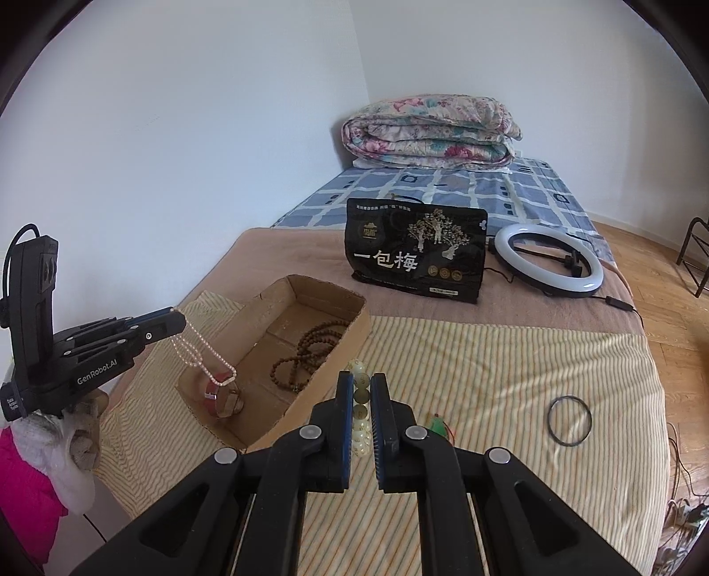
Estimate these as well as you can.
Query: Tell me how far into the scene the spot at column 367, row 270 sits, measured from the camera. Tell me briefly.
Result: Maybe 47.9 cm.
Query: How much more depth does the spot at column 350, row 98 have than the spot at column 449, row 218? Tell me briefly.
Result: About 69.8 cm further away.
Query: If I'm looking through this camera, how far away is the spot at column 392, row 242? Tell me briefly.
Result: Roughly 43.4 cm from the viewpoint.
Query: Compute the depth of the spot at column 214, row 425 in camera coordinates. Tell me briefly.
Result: Estimated at 28.8 cm.
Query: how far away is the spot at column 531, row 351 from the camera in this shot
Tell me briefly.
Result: The camera is 32.4 cm from the spot at column 531, row 351.
